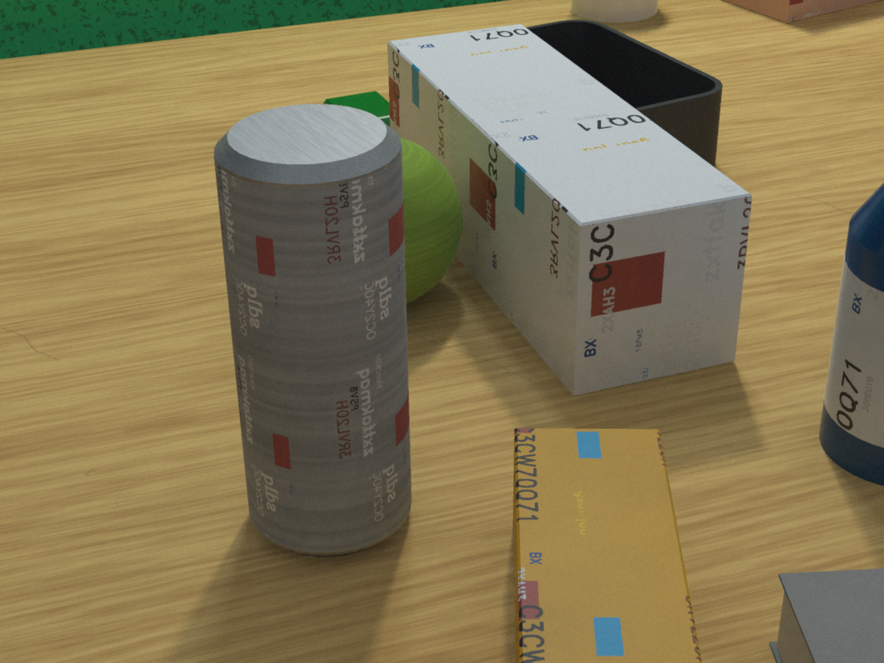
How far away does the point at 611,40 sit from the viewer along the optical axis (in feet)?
2.522

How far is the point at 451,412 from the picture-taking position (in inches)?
20.53

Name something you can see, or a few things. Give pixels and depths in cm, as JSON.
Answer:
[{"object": "can", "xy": [318, 323], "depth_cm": 40.4}]

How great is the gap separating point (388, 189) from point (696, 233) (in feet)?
0.517

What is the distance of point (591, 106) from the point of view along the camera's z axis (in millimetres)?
591

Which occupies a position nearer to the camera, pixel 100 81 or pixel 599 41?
pixel 599 41

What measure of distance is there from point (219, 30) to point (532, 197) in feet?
1.556

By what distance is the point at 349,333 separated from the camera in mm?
408

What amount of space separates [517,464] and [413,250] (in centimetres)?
15.0

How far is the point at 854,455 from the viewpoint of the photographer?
18.96 inches

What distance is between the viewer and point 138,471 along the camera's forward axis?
0.492 m

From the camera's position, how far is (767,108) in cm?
78.0

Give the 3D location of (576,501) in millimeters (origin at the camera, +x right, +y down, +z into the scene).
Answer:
(39, 49, 409)

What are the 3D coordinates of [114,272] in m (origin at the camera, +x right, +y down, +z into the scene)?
(-0.143, -0.026, 0.621)

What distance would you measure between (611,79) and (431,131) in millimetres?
184

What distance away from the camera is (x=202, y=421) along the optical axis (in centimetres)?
51.8

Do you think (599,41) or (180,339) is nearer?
(180,339)

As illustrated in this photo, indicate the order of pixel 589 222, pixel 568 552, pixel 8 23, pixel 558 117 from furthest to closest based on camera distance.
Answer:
pixel 8 23, pixel 558 117, pixel 589 222, pixel 568 552
